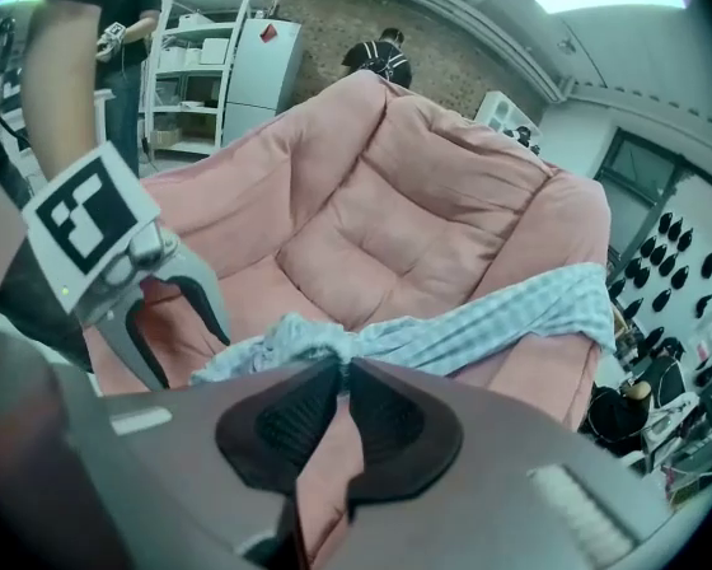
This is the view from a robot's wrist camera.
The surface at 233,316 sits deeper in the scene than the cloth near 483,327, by 8.9 centimetres.
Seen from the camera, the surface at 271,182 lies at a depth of 27.7 centimetres.
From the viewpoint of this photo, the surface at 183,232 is 18.8 centimetres away.
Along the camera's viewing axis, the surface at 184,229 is 18.9 centimetres out.
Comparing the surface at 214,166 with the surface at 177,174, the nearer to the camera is the surface at 177,174.
